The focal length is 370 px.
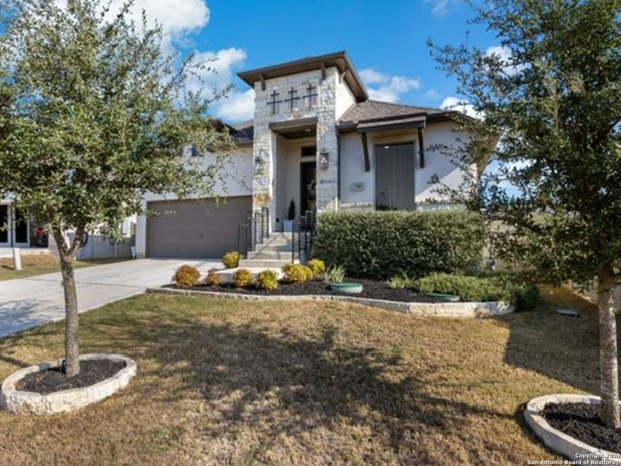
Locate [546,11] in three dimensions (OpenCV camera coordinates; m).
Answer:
(1.69, -1.59, 2.68)

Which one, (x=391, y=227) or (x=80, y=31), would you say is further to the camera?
(x=391, y=227)

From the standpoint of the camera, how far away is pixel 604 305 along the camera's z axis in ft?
9.46

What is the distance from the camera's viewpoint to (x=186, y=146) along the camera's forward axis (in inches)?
155

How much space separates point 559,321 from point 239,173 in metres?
11.1

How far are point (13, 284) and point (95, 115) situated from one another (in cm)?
895

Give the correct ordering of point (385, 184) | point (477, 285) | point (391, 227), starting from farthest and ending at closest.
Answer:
point (385, 184) → point (391, 227) → point (477, 285)

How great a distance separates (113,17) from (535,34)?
149 inches

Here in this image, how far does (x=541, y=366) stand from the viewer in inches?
179

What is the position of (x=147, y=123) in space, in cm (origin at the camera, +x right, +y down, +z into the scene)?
(-158, -106, 362)

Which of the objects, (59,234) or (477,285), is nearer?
(59,234)

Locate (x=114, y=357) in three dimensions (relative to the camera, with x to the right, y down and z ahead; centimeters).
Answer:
(-227, 144, 433)

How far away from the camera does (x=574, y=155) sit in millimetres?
2463

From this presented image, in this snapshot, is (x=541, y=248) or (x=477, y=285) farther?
(x=477, y=285)

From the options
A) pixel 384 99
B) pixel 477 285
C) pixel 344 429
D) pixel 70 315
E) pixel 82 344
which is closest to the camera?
pixel 344 429

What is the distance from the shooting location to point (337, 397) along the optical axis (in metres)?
3.71

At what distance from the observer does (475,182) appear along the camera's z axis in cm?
321

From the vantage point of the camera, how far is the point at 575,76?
254cm

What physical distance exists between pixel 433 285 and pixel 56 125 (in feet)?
21.3

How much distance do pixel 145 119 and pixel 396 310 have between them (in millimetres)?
4933

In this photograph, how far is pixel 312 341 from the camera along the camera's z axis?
517 centimetres

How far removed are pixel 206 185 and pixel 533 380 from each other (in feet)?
13.6

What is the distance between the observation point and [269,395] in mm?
3723
